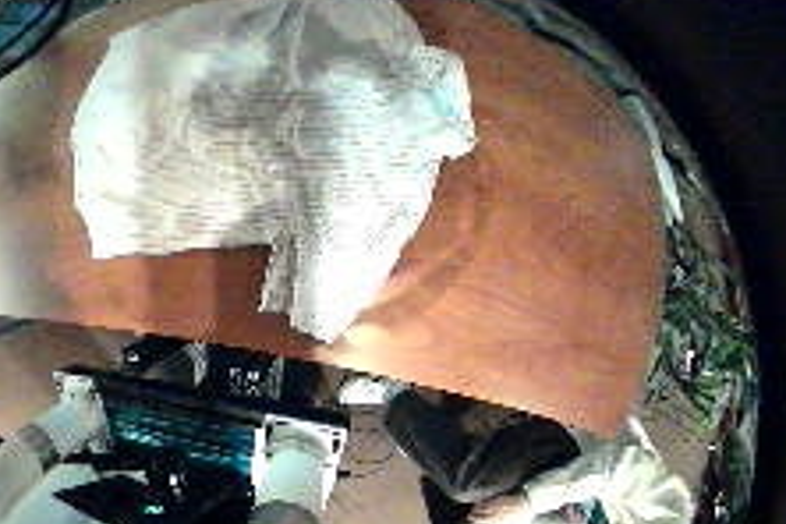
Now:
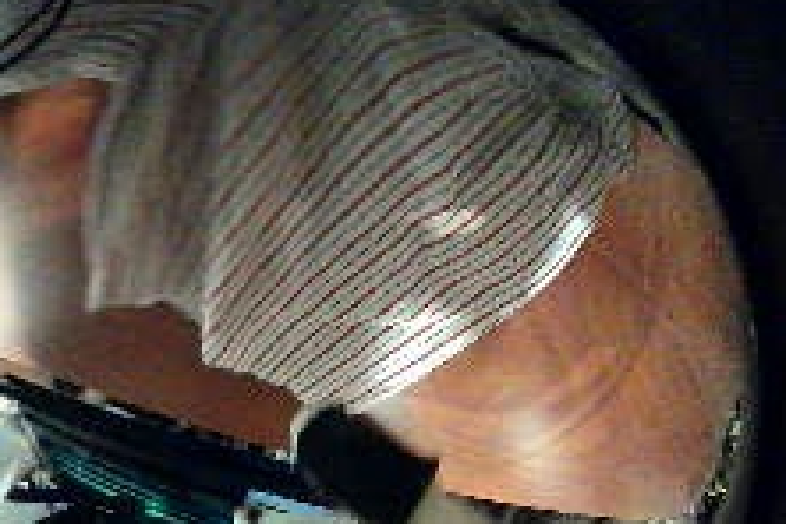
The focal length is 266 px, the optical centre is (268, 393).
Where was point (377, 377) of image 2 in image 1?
[315, 318]
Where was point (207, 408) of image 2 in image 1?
[254, 339]
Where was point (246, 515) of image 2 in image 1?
[263, 432]
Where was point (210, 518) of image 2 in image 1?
[237, 447]
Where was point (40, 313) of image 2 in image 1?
[171, 301]
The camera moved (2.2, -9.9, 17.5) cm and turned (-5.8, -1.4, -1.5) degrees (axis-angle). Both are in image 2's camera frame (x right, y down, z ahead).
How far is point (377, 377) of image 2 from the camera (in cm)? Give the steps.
Match in image 1: (315, 318)
Lens distortion: small
With the camera's turn undone = (315, 318) rotated by (5.8, 1.4, 1.5) degrees = (326, 289)
Disparity in y = 289 - 377 = -88 px
Pixels from centre = 289 - 393 = -104 px
Depth = (focal length * move down - pixels from centre * move ahead) / disparity = (266 * (-9.9) - (-104) * 17.5) / (-88) = (-2633.4 - (-1820)) / (-88) = -813.4 / (-88) = 9.2 cm
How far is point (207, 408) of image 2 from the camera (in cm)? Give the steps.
Match in image 1: (254, 339)
Lens distortion: small
With the camera's turn undone = (254, 339) rotated by (5.8, 1.4, 1.5) degrees = (262, 310)
Disparity in y = 310 - 408 = -98 px
Pixels from centre = 310 - 393 = -83 px
Depth = (focal length * move down - pixels from centre * move ahead) / disparity = (266 * (-9.9) - (-83) * 17.5) / (-98) = (-2633.4 - (-1452.5)) / (-98) = -1180.9 / (-98) = 12.1 cm
